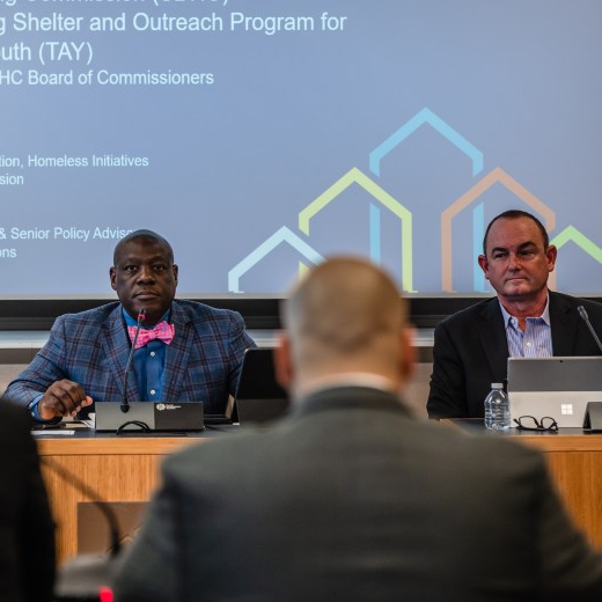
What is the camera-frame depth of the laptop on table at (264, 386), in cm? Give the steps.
Edges: (261, 348), (261, 424)
True size across the line of sight ~ 21.9 cm
Size in the image = 424 - 348 = 76 px
Focal length ~ 2240 px
Distance = focal length * true size / size in the image = 2240 * 21.9 / 76 = 645.5 cm
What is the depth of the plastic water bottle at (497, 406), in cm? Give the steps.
Edges: (497, 382), (497, 430)
True size across the line of sight ~ 13.7 cm
Size in the image = 430 - 382 = 48 px
Distance = focal length * true size / size in the image = 2240 * 13.7 / 48 = 639.3 cm
